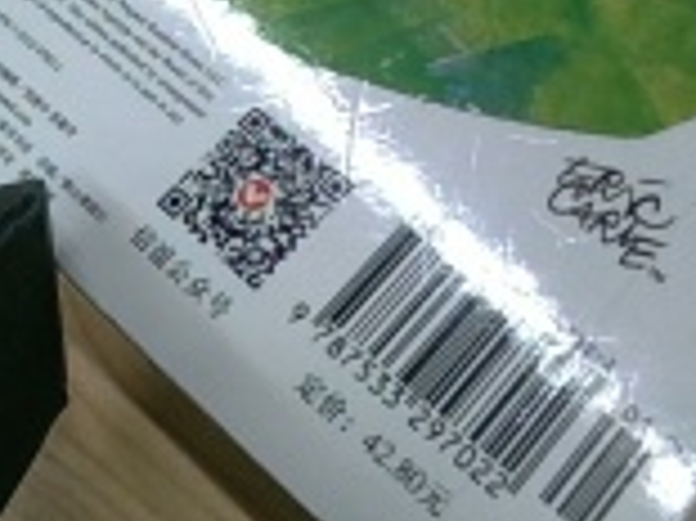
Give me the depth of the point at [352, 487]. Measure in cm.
8.1 cm
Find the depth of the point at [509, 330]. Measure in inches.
3.2 in
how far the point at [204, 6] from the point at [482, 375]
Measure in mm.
46 mm
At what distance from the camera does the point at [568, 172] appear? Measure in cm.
8.6 cm
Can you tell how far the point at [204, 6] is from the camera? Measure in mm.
97 mm
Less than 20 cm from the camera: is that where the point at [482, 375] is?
Yes
